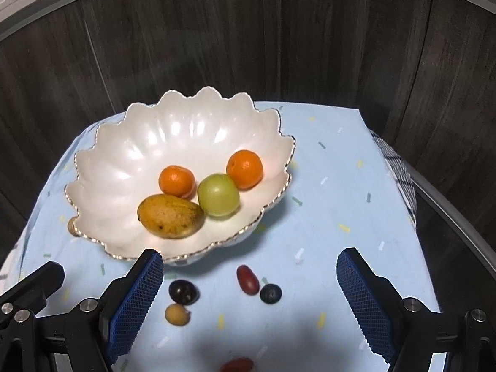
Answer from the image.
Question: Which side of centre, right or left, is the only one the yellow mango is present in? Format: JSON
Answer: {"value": "left"}

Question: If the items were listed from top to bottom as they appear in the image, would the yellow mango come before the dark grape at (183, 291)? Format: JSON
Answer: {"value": "yes"}

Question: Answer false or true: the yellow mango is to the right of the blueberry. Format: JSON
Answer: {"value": "false"}

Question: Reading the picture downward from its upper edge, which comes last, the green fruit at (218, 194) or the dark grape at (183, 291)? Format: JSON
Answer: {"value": "the dark grape"}

